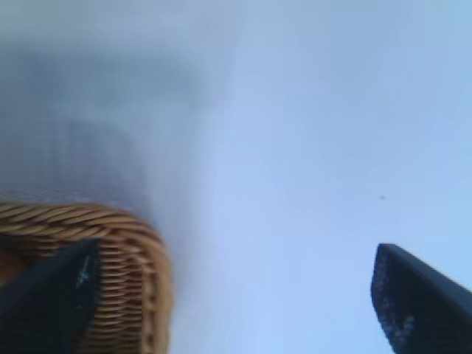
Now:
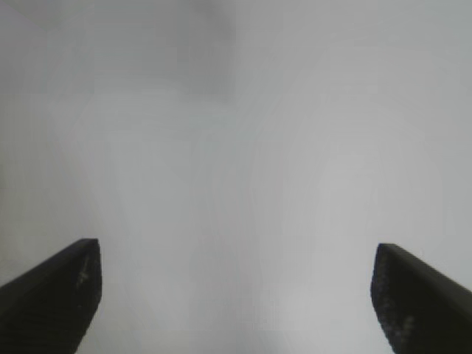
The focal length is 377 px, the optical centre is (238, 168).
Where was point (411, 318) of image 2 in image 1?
on the gripper
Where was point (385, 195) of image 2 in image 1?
out of view
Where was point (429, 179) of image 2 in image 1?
out of view
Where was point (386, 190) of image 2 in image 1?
out of view
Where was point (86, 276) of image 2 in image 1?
on the gripper
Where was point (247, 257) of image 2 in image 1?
out of view
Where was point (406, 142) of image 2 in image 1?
out of view
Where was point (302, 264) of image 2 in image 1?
out of view
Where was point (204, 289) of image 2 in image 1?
out of view
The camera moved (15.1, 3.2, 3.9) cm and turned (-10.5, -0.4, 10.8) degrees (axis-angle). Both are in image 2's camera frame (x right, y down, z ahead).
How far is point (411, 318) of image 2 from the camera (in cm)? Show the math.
Same point in image 1: it moves with the camera, so can't triangulate
Depth ≈ 10.0 cm
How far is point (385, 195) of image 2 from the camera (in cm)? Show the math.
Same point in image 1: out of view, so can't triangulate
Depth ≈ 26.6 cm
